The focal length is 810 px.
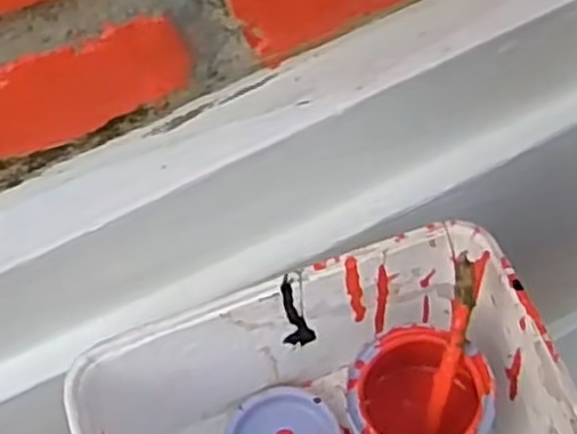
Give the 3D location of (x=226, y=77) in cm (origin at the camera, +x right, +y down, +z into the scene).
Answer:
(-2.3, -5.3, 31.9)

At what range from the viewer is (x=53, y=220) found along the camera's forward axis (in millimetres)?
310

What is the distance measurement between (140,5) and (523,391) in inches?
7.86

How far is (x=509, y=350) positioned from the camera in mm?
317

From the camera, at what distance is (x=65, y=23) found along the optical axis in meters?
0.274

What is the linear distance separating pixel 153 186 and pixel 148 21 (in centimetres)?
6.2

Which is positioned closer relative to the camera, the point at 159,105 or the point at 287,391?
the point at 159,105

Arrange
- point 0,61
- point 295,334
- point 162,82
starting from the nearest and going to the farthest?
point 0,61, point 162,82, point 295,334

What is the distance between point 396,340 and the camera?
31.4cm

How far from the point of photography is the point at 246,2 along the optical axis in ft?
0.958

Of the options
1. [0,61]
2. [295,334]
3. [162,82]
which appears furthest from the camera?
[295,334]

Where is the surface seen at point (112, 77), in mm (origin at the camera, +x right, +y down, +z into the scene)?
(-60, -48, 292)

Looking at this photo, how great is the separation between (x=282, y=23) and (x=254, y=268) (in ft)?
0.371

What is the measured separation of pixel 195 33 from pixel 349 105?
2.52 inches

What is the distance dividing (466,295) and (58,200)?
0.157 m

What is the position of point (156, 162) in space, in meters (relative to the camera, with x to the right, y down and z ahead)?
(-0.050, -0.020, 0.317)

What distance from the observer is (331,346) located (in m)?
0.353

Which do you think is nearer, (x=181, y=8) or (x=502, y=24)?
(x=181, y=8)

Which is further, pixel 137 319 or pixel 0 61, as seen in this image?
pixel 137 319

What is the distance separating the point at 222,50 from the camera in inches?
12.17

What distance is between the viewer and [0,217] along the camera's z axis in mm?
313

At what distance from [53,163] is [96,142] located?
1.8cm

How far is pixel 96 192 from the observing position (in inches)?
12.35
